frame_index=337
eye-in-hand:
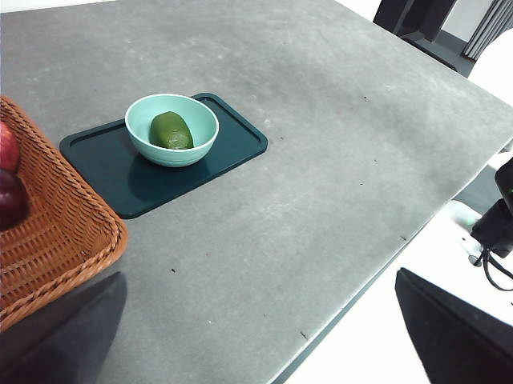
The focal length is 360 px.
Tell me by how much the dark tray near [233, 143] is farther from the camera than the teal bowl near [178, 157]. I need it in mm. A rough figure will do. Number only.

95

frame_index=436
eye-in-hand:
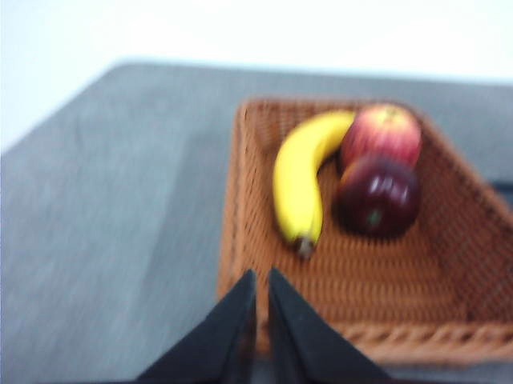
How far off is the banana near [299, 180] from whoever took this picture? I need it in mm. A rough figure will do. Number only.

302

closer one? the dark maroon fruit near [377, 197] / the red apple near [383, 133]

dark maroon fruit

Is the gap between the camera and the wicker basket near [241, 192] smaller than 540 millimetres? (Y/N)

Y

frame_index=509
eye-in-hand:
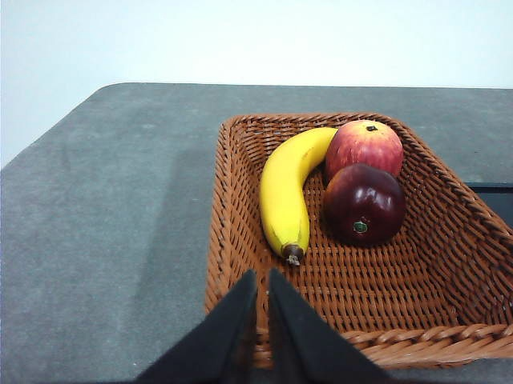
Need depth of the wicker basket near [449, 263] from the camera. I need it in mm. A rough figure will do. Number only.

271

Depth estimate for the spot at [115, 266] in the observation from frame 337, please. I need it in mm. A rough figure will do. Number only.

397

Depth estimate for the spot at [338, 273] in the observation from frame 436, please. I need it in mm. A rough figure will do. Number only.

277

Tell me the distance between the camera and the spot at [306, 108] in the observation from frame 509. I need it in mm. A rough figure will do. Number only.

625

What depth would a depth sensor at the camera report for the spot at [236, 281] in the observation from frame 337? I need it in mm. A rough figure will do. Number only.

414

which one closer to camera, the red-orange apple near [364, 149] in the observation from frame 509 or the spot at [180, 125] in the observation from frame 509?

red-orange apple near [364, 149] in the observation from frame 509

